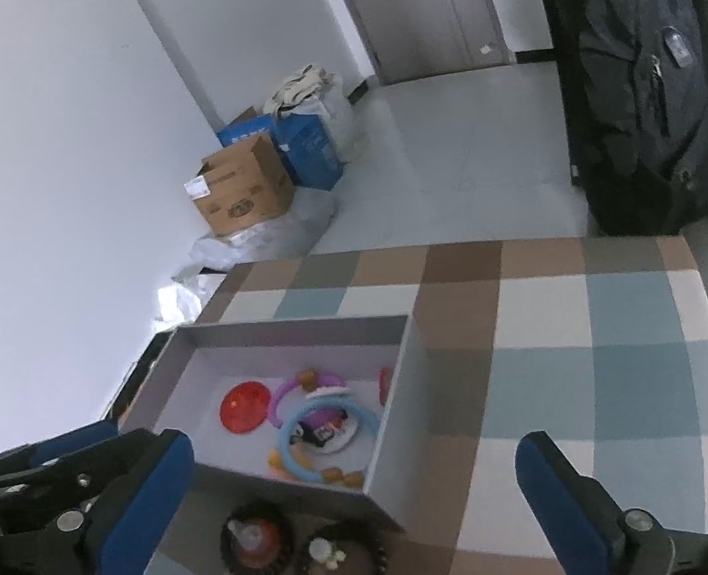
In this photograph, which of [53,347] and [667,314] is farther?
[53,347]

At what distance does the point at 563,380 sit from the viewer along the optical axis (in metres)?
0.202

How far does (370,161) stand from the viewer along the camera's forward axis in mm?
1539

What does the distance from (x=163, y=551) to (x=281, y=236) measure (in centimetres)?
97.7

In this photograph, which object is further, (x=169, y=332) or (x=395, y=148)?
(x=395, y=148)

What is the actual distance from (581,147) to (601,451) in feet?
1.294

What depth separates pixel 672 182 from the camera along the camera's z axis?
0.291 m

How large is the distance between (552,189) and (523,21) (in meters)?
1.468

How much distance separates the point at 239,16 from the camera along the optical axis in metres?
1.373

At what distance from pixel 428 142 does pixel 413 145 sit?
59 mm

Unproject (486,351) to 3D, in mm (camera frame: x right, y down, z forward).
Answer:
(83, 39, 239)

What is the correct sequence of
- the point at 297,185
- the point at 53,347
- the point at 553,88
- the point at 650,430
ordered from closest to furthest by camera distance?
the point at 650,430, the point at 53,347, the point at 297,185, the point at 553,88

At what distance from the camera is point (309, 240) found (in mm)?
1197

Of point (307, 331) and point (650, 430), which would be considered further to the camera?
point (307, 331)

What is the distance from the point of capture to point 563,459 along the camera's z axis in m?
0.082

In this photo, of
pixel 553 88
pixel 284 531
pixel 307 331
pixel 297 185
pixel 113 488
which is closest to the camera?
pixel 113 488

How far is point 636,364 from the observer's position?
7.34 inches

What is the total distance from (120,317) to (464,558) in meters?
1.096

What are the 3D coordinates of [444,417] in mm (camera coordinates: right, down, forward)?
(52, 74, 217)

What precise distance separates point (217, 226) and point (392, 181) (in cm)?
60.4

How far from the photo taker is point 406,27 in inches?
79.30

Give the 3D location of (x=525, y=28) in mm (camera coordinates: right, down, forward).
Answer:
(949, -1479, 1766)

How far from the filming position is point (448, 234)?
3.407ft
